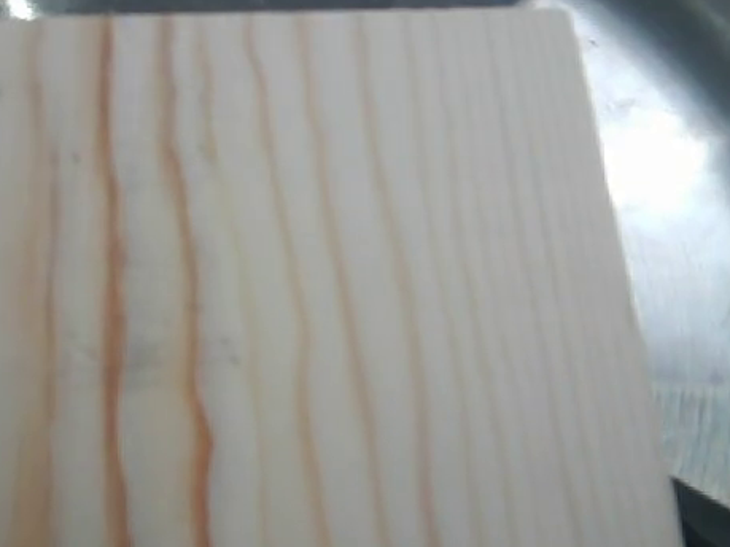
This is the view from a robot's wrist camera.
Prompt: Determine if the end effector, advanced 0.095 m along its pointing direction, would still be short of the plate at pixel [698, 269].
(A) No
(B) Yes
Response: A

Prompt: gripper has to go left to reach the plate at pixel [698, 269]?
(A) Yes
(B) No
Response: B

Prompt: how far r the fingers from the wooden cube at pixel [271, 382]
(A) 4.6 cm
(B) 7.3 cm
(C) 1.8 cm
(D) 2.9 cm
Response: A

